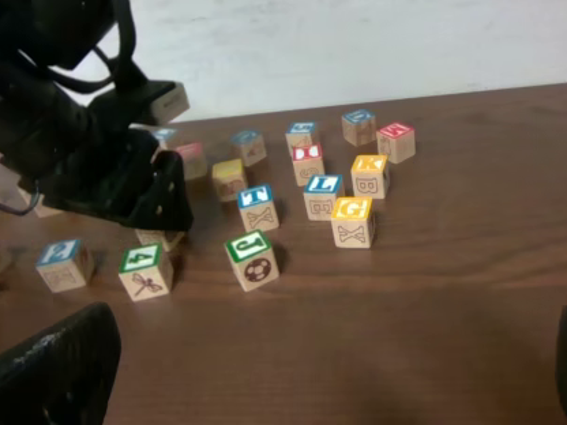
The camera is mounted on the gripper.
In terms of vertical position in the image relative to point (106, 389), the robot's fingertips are further up.
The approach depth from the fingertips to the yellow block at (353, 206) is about 9.6 inches.
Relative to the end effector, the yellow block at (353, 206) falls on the right.
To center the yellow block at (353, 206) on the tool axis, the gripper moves 0.6 inches to the right and 3.8 inches down.
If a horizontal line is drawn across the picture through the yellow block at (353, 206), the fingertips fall below it.
